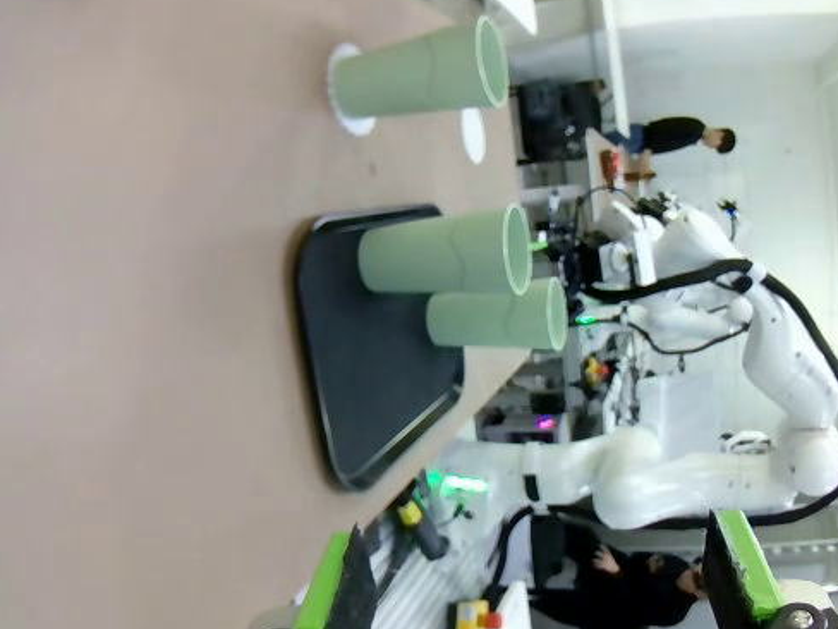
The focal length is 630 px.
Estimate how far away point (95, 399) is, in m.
0.320
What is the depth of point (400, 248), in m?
0.601
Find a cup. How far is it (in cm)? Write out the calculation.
Location: (483, 320)
Edges: (426, 314), (567, 314)
Apparent span = 567 − 426 = 141 px
Real span ≈ 17.1 cm
Distance = focal length × real span / apparent span = 630 × 17.1 / 141 = 76.4 cm
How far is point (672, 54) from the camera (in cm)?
428.9
